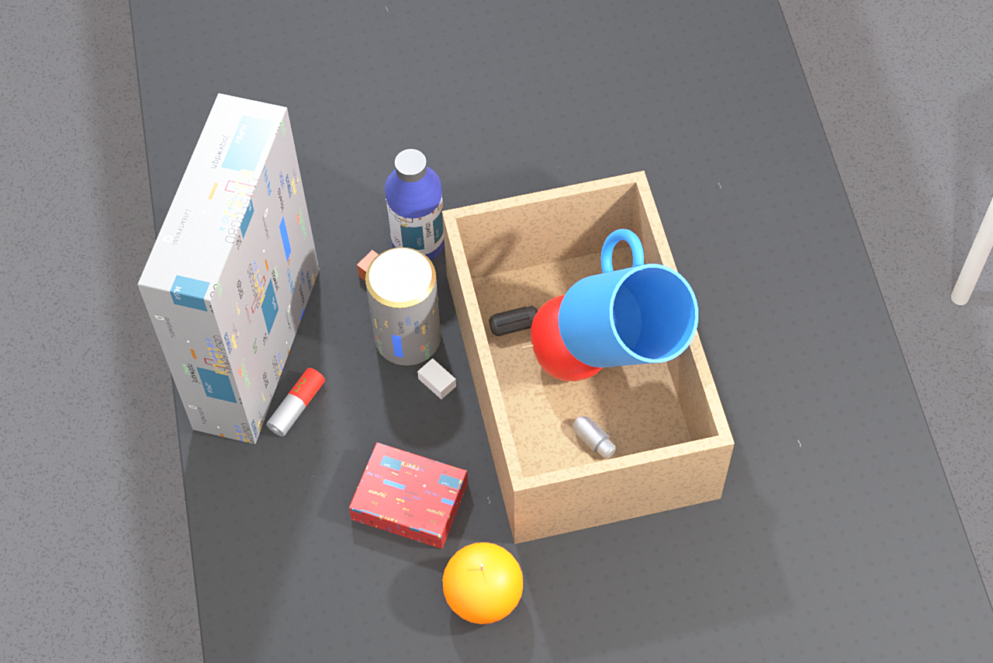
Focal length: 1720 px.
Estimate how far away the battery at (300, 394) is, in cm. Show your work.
Real span ≈ 7.4 cm
Edge pixels: (273, 432), (318, 371)
Span in pixels = √((318 − 273)² + (432 − 371)²) = 76 px
Depth = focal length × real span ÷ span in pixels = 1720 × 7.4 ÷ 76 = 167.5 cm
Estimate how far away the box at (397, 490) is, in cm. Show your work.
Real span ≈ 9.5 cm
Edge pixels: (361, 479), (457, 510)
Span in pixels = √((457 − 361)² + (510 − 479)²) = 101 px
Depth = focal length × real span ÷ span in pixels = 1720 × 9.5 ÷ 101 = 161.8 cm
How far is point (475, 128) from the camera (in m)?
1.839
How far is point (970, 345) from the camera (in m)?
2.707
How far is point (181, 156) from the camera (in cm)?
182.7
